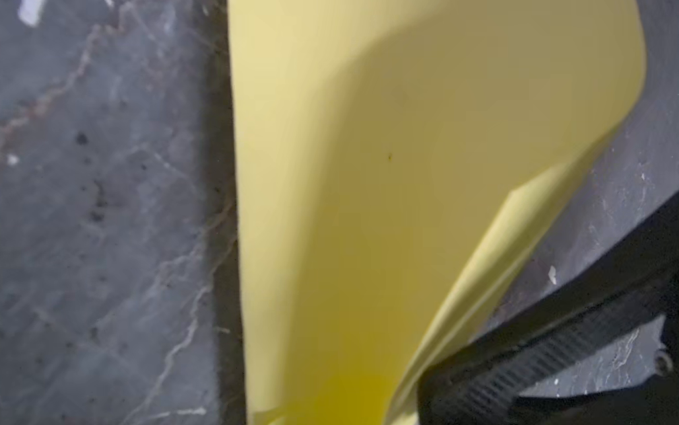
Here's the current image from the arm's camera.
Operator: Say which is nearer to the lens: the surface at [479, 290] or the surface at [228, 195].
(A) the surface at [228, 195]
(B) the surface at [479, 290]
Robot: A
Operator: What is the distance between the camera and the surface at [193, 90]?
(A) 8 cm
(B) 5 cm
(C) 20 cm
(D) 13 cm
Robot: A
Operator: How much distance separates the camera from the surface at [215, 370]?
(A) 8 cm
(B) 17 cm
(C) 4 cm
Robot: A
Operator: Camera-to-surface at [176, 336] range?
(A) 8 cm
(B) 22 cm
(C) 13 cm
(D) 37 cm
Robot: A
